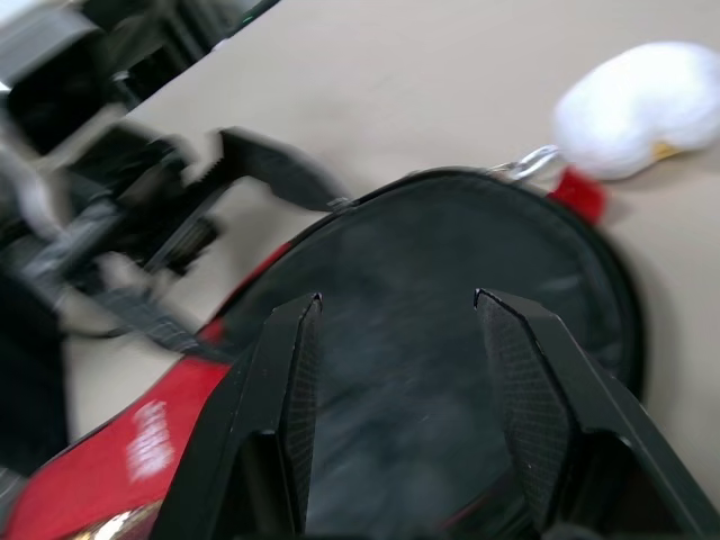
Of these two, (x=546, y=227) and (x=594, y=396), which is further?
(x=546, y=227)

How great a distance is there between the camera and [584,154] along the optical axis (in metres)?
0.197

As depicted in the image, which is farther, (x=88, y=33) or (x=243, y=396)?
(x=88, y=33)

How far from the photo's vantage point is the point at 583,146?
19.6cm

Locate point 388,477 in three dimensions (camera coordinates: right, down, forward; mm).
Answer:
(11, 67, 143)

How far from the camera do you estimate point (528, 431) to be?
0.076 metres

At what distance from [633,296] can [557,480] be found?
109 millimetres

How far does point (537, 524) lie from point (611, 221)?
0.153 metres

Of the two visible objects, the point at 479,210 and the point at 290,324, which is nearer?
the point at 290,324

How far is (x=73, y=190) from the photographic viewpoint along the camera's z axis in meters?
0.174

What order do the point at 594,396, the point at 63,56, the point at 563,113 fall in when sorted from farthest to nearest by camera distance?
the point at 563,113 > the point at 63,56 > the point at 594,396

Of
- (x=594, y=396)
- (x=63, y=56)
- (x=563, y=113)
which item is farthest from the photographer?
(x=563, y=113)

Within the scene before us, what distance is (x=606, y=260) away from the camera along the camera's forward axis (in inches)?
6.30

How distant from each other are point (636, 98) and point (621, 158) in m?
0.025

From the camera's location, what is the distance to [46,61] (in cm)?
14.2

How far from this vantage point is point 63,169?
0.175 metres

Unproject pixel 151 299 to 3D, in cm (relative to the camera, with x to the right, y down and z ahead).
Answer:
(-7.6, 1.1, 16.6)

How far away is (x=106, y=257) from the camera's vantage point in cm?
17.8

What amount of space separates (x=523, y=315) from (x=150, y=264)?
16.8 cm

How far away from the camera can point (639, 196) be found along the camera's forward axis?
7.52 inches

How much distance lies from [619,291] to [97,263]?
0.636ft

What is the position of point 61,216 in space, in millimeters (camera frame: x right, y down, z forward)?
(-114, -21, 172)
